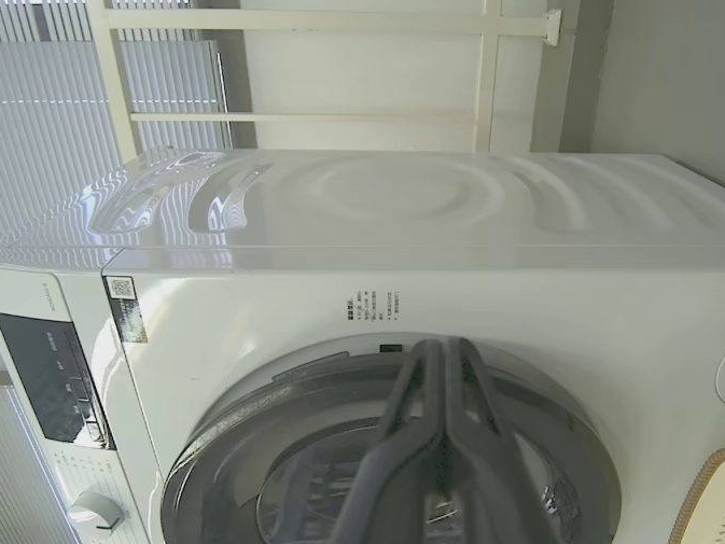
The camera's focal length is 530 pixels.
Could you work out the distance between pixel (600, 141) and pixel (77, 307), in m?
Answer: 0.907m
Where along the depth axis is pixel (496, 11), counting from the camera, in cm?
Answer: 97.7cm
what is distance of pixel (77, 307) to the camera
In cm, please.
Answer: 46.7cm
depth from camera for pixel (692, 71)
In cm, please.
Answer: 67.6cm
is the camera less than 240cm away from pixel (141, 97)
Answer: Yes
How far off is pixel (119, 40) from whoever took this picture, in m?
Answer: 1.037m
